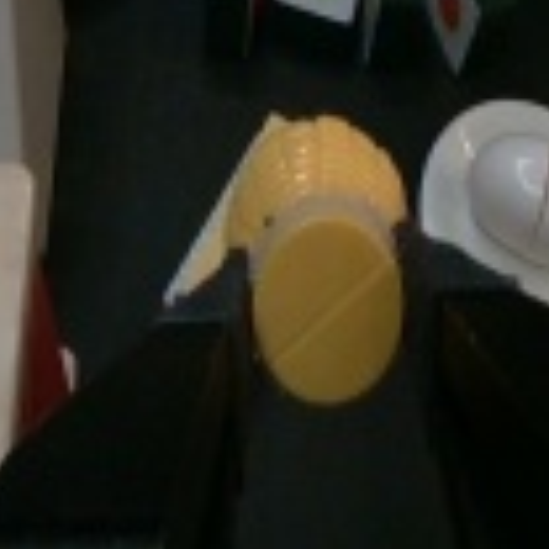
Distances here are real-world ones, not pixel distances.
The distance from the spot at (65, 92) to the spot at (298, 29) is 11 centimetres.
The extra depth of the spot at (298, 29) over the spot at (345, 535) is 6 centimetres.
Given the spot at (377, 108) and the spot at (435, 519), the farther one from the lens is the spot at (377, 108).
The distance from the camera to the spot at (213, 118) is 38 centimetres.
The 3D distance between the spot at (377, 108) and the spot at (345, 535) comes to 15 centimetres.
